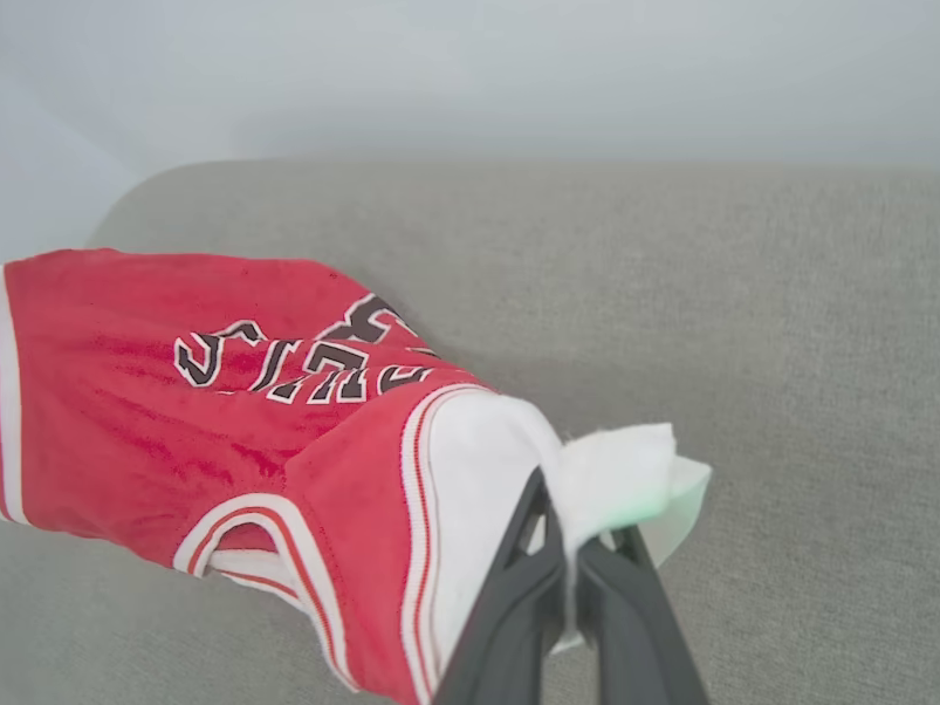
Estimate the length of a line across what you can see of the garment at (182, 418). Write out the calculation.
Physical size ≈ 17.4 cm
Endpoints: (123, 545), (257, 260)
Size in pixels = √((257 − 123)² + (545 − 260)²) = 315 px
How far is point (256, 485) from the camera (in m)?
0.254
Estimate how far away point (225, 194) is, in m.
0.561
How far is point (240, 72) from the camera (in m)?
0.623
